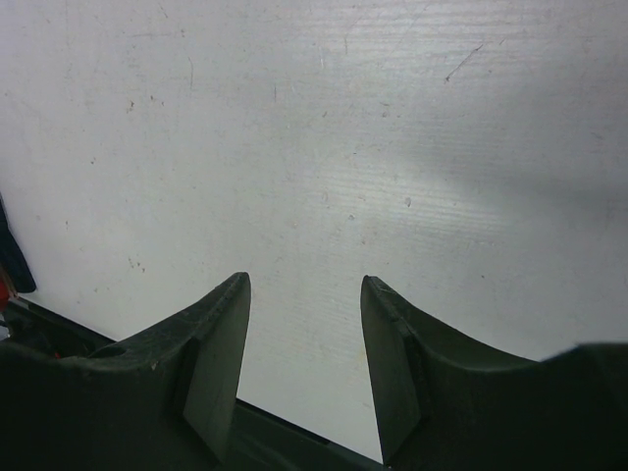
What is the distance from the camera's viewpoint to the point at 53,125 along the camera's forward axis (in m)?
0.356

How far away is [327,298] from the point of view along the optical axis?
0.274 m

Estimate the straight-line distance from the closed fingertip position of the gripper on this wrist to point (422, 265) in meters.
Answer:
0.107

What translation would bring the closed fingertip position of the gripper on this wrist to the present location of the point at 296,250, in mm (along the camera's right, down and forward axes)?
(-8, -7, 123)

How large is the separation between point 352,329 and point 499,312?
0.098 meters

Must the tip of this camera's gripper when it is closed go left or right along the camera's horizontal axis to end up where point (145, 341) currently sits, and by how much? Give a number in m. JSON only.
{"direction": "left", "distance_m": 0.032}

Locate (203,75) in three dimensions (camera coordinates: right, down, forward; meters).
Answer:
(-0.072, -0.106, 0.257)

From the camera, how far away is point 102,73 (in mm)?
301

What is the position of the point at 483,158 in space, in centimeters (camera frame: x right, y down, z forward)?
(8.7, -3.8, 19.5)

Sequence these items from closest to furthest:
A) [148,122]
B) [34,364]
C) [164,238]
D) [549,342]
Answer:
[34,364]
[549,342]
[148,122]
[164,238]

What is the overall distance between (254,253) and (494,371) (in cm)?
25.7

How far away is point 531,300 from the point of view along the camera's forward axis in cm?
20.8

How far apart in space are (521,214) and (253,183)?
0.167 metres

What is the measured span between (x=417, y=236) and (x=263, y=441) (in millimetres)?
270

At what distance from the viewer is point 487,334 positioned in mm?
227

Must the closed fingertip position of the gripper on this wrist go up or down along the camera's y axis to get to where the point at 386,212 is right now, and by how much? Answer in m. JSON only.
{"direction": "up", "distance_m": 0.032}

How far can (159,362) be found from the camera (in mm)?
65

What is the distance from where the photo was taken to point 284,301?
11.63 inches

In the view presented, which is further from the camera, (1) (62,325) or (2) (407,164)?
(1) (62,325)

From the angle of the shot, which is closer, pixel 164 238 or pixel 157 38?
pixel 157 38

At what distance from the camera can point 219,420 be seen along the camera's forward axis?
0.100 meters

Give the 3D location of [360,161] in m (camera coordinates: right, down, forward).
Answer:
(0.029, -0.043, 0.227)

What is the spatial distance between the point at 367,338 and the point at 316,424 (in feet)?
0.773

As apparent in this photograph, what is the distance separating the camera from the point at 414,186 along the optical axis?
217 millimetres

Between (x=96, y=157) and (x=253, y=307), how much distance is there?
195 mm

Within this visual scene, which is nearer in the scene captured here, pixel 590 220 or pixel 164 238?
pixel 590 220

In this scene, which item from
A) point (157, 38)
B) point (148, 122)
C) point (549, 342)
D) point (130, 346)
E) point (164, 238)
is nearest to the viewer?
point (130, 346)
